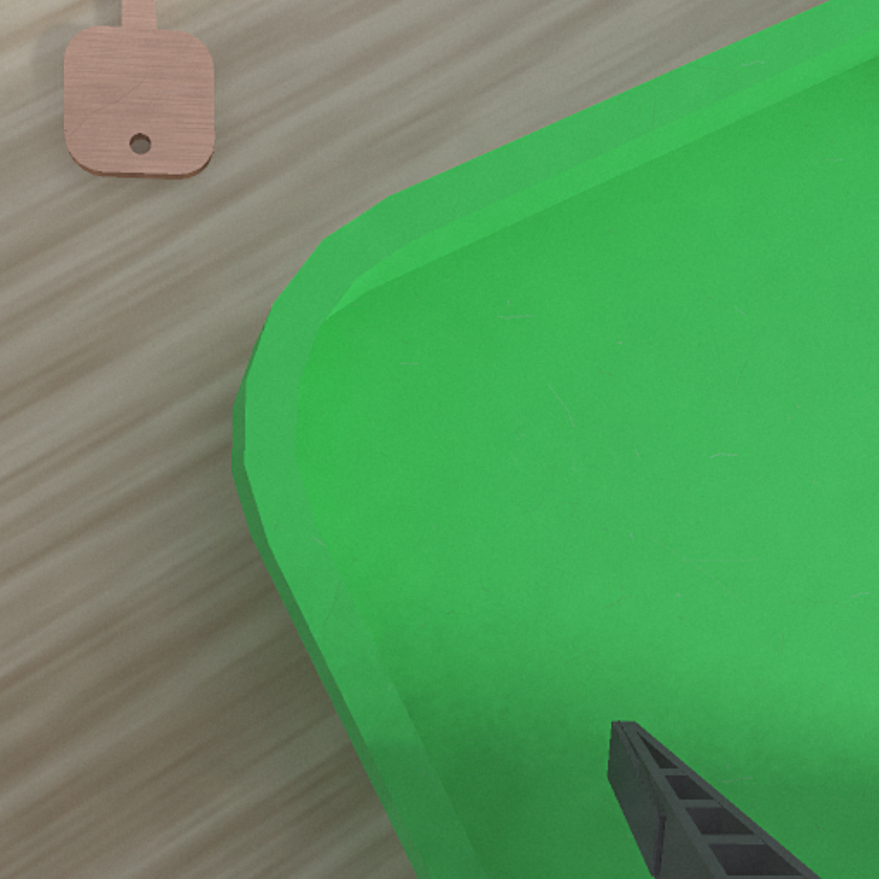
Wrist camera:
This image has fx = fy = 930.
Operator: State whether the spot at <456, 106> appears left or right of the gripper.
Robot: For the spot at <456, 106>, it's right.
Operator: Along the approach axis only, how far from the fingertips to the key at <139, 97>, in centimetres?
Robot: 4.6 centimetres along the approach axis.
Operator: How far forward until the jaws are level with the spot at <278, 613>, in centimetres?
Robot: Roughly 2.3 centimetres ahead of the tips.
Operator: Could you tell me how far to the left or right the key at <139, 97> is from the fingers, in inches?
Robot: Approximately 1.2 inches to the left.
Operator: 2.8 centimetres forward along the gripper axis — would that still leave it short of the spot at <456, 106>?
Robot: Yes
